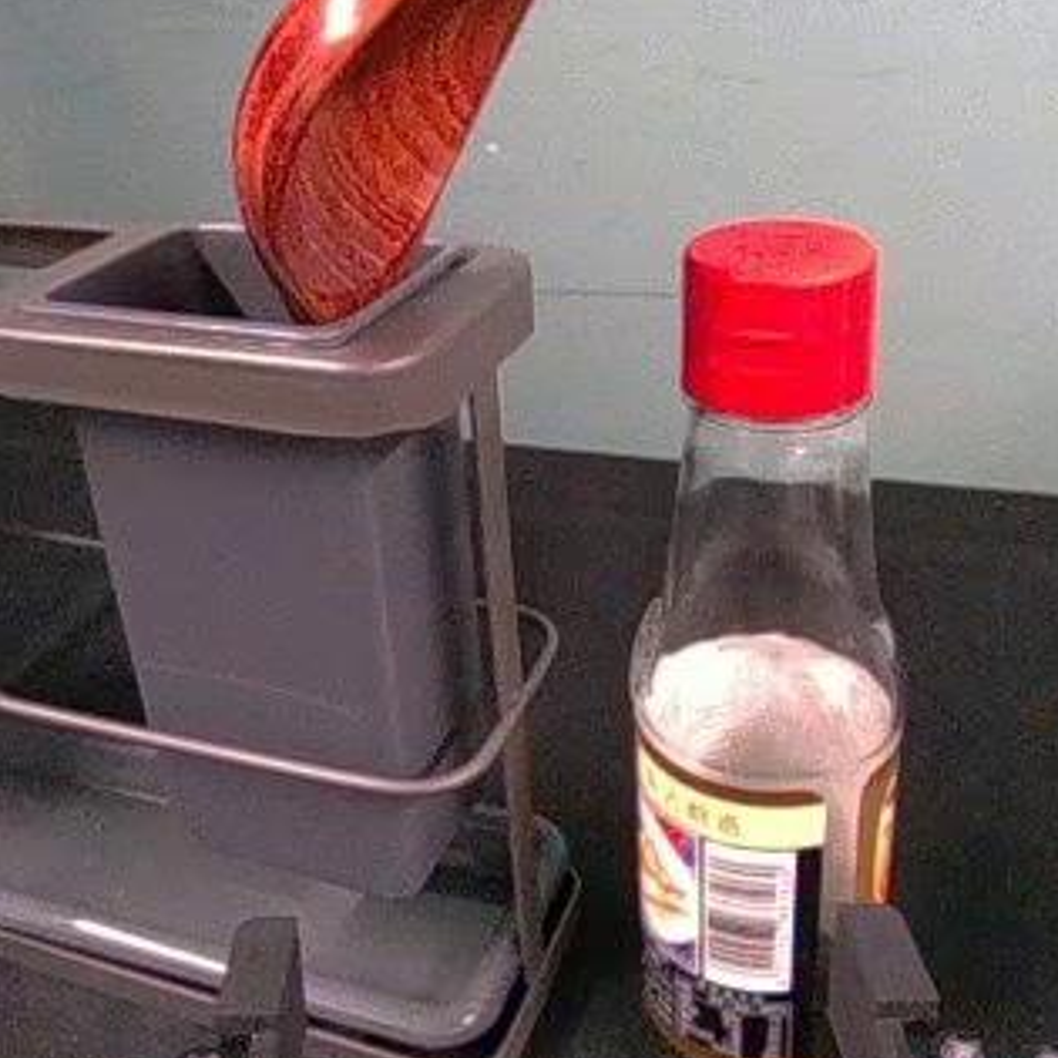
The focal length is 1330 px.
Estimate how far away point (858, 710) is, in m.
0.21
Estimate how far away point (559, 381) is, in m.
0.84
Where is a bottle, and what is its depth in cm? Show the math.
Pixel: (767, 656)
Endpoints: (633, 661), (895, 661)
Size in pixels = 895 − 633 = 262 px
Physical size ≈ 4.3 cm
Depth = focal length × physical size ÷ size in pixels = 1330 × 4.3 ÷ 262 = 21.8 cm
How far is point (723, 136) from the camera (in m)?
0.74
